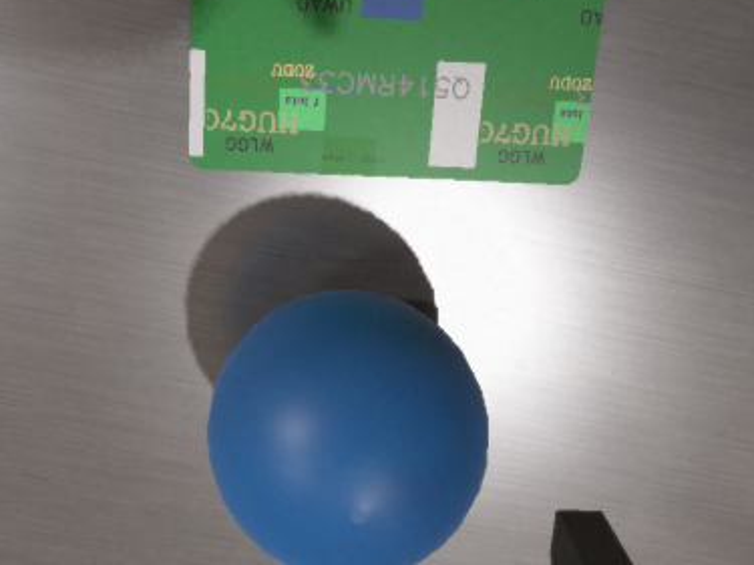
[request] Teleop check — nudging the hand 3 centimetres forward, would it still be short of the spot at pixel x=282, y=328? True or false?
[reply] True.
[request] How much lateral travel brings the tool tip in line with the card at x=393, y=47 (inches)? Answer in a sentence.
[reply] Centering the tool tip on the card at x=393, y=47 calls for a sideways translation of 1.0 inches right.
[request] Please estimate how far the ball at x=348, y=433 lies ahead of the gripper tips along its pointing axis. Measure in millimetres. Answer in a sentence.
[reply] The ball at x=348, y=433 lies ahead of the gripper tips, along the gripper axis, by 52 millimetres.
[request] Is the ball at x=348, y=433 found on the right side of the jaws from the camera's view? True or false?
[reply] True.
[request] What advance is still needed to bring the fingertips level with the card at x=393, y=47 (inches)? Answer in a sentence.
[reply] In the pointing direction, the distance still to close between the jaws and the card at x=393, y=47 is 4.3 inches.
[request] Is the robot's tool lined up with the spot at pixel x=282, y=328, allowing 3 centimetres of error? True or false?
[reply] True.
